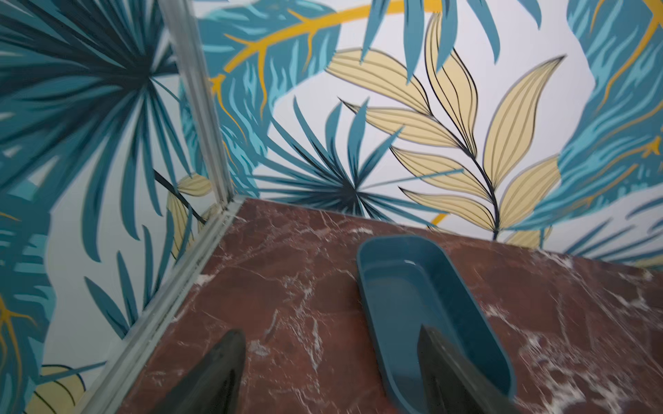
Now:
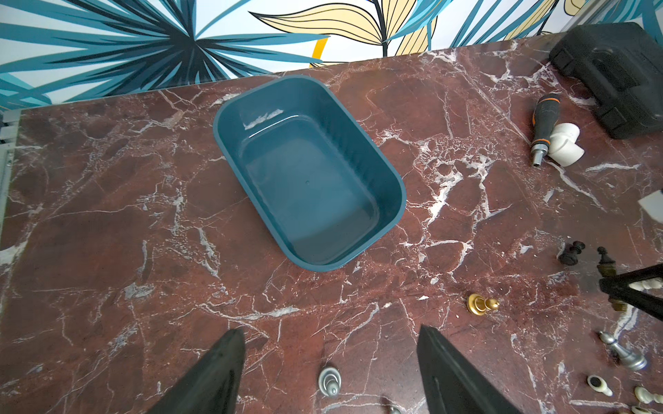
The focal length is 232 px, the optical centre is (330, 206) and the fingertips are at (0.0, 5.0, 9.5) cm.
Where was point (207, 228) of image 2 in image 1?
[320, 322]
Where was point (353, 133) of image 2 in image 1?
[462, 297]
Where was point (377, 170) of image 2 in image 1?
[481, 342]
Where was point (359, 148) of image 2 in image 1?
[465, 313]
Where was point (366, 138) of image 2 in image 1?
[476, 307]
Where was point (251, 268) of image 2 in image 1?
[343, 379]
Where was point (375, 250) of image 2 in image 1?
out of view
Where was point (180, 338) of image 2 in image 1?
[271, 412]
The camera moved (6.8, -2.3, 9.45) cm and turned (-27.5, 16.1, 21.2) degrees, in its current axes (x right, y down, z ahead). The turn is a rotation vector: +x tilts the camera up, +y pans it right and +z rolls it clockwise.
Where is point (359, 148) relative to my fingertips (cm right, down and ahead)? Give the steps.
Match in image 1: (465, 313)
Lens distortion: small
Without the rotation = (465, 313) rotated by (27.5, -16.1, -21.2) degrees = (390, 156)
Shift in x = 390 - 359 = 31 px
Pixels from centre = 390 - 330 = 60 px
Depth = (focal length · move right - pixels from centre · move ahead) / shift = (232 · 6.8 - 60 · 9.45) / 31 = (1577.6 - 567) / 31 = 1010.6 / 31 = 32.6 cm
Right of the camera ≈ 4.0 cm
Down from the camera ≈ -7.6 cm
Offset = (right, down, depth) - fingertips = (4.0, -7.6, 32.6) - (0.0, 5.0, 9.5) = (4.0, -12.6, 23.1) cm
Between the fingers? no
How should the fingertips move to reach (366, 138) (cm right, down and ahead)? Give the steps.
Match in image 1: (476, 307)
Lens distortion: small
Without the rotation = (476, 307) rotated by (27.5, -16.1, -21.2) degrees = (397, 148)
Shift in x = 397 - 366 = 31 px
Pixels from centre = 397 - 330 = 67 px
Depth = (focal length · move right - pixels from centre · move ahead) / shift = (232 · 6.8 - 67 · 9.45) / 31 = (1577.6 - 633.15) / 31 = 944.45 / 31 = 30.5 cm
Right of the camera ≈ 4.6 cm
Down from the camera ≈ -8.4 cm
Offset = (right, down, depth) - fingertips = (4.6, -8.4, 30.5) - (0.0, 5.0, 9.5) = (4.6, -13.4, 21.0) cm
Between the fingers? no
